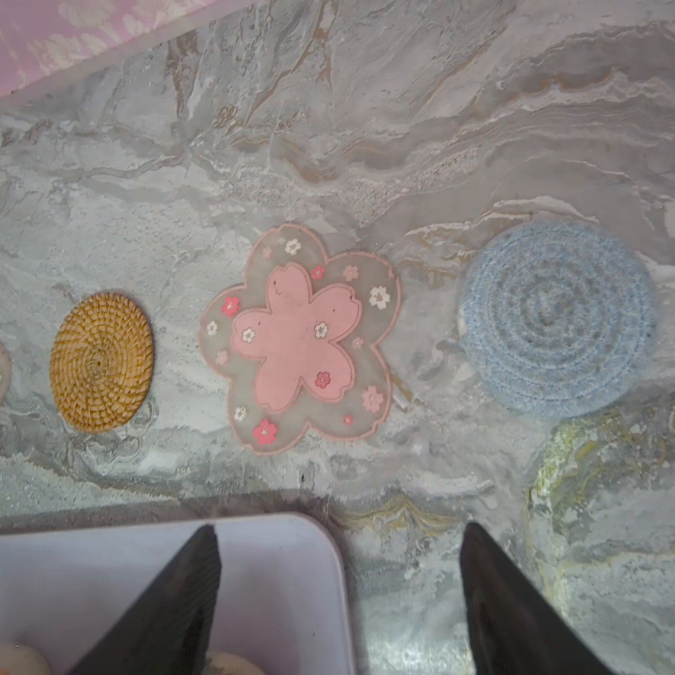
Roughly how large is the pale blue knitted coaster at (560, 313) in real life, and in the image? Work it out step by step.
Actual span ≈ 10.9 cm
Edge pixels: (544, 416), (571, 222)
Span in pixels = √((571 − 544)² + (416 − 222)²) = 196 px
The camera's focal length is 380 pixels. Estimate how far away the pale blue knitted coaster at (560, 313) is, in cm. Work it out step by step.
Distance = focal length × actual span ÷ span in pixels = 380 × 10.9 ÷ 196 = 21.1 cm
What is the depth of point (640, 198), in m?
0.220
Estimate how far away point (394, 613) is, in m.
0.230
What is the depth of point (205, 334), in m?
0.290
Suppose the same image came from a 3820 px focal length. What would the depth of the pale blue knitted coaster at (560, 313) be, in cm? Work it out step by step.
Distance = focal length × actual span ÷ span in pixels = 3820 × 10.9 ÷ 196 = 212.4 cm
